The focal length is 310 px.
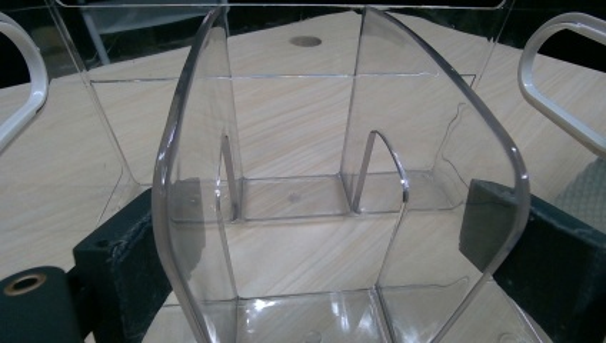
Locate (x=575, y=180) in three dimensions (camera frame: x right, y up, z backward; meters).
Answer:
(0.218, -0.007, -0.247)

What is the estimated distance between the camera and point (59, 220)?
0.693ft

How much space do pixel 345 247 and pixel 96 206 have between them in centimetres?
17.8

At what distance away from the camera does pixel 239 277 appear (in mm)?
183

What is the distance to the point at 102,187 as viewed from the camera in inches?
9.24

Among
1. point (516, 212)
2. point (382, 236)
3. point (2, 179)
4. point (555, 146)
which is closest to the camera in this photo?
point (516, 212)

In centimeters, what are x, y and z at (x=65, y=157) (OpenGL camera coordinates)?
(-20.1, 1.2, -26.0)

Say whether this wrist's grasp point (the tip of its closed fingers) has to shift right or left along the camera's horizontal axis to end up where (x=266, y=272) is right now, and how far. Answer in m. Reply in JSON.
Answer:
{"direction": "left", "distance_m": 0.032}

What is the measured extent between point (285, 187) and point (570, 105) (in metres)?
0.34

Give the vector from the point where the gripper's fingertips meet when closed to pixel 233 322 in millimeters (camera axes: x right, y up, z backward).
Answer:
(-43, -65, -36)

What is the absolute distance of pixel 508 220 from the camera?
2.77 inches

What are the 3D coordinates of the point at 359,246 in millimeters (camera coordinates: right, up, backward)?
(37, -49, -201)

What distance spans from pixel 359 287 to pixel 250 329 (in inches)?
2.54

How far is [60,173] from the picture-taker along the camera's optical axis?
0.808ft

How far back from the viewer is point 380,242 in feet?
0.67

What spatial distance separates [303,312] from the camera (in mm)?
169

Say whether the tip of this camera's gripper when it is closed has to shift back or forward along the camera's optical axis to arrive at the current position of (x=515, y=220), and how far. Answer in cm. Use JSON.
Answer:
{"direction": "back", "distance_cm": 4.5}

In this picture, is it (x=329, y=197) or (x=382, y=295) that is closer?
(x=382, y=295)

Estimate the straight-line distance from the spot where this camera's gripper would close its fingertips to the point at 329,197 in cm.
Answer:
12.0

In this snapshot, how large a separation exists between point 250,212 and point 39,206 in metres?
0.15

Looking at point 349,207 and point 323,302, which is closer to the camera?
point 323,302

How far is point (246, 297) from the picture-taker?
174 millimetres

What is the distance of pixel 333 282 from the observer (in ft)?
0.60

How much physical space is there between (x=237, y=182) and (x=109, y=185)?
10.3cm

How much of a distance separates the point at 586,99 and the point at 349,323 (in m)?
0.39

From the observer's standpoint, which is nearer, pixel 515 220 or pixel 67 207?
pixel 515 220

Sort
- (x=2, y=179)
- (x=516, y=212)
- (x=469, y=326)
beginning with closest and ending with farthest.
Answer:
(x=516, y=212) → (x=469, y=326) → (x=2, y=179)
